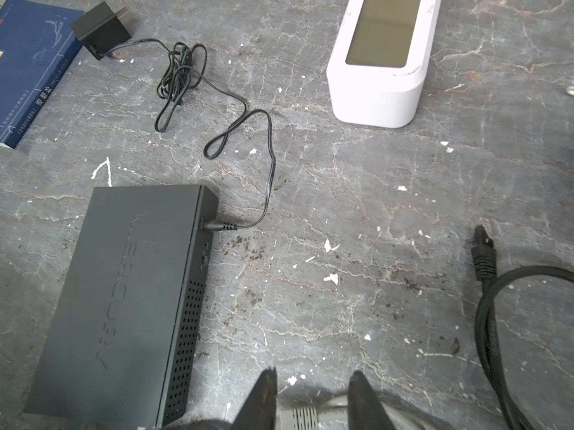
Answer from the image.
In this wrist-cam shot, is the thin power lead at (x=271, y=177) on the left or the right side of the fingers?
Left.
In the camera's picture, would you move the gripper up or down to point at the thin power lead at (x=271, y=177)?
Up.
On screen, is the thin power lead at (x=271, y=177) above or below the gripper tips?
Above.
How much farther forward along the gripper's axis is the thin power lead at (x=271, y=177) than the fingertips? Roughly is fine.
~17 centimeters.
